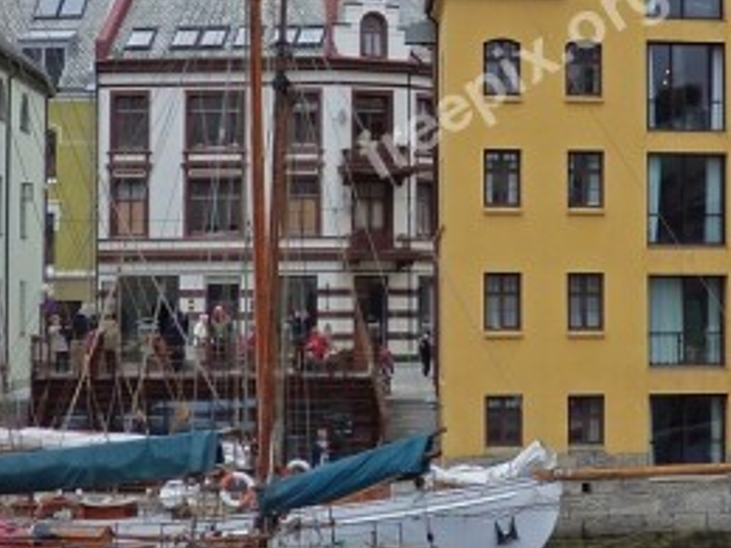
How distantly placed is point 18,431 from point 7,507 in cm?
294

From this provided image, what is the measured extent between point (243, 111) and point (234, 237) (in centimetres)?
466

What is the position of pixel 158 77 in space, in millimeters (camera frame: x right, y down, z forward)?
(-7631, -7348, 69689)

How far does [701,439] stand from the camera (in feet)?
161

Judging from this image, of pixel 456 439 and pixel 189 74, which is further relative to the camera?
pixel 189 74

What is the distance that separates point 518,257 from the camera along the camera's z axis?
48572 mm

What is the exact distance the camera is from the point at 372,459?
4191 centimetres

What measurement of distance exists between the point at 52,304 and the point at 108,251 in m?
3.74

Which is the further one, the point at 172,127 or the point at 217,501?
the point at 172,127

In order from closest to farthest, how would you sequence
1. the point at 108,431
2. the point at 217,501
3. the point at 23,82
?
the point at 217,501 < the point at 108,431 < the point at 23,82

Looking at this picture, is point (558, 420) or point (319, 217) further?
point (319, 217)

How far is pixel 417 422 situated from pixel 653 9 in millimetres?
15811

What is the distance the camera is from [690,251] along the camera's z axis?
49.1 meters

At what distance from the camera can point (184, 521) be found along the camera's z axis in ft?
149

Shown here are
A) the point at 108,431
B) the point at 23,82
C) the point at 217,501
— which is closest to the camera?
the point at 217,501

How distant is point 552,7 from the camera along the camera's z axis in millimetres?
48803

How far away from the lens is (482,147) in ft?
159

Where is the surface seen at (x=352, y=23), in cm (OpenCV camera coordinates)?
(-48, -944, 6967)

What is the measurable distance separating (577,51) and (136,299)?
25995 mm

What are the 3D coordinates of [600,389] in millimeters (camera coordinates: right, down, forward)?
(6210, 3062, 48737)

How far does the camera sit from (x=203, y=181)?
227ft

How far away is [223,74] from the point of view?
2747 inches

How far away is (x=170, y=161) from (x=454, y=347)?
24.0 m
